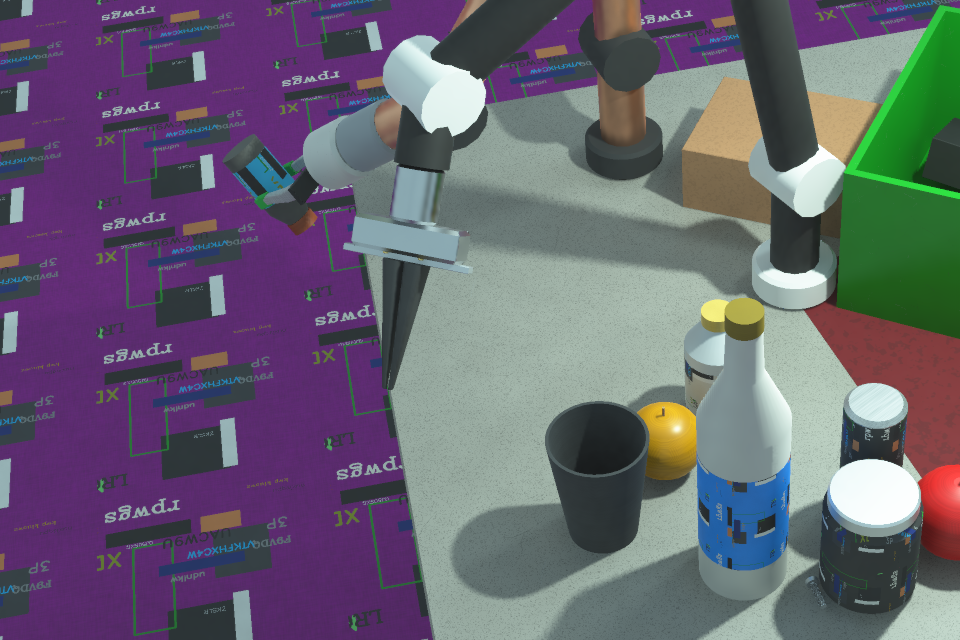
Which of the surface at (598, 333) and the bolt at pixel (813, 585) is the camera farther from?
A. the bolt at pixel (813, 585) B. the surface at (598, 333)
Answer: B.
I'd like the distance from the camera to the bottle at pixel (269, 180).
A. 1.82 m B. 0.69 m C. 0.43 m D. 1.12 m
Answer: A.
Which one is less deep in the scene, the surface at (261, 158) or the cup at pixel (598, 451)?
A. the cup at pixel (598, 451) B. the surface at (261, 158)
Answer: A.
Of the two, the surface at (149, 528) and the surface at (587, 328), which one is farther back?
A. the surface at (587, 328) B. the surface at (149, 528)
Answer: B.
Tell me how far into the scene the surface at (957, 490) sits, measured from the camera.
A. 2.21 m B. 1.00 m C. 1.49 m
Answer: C.
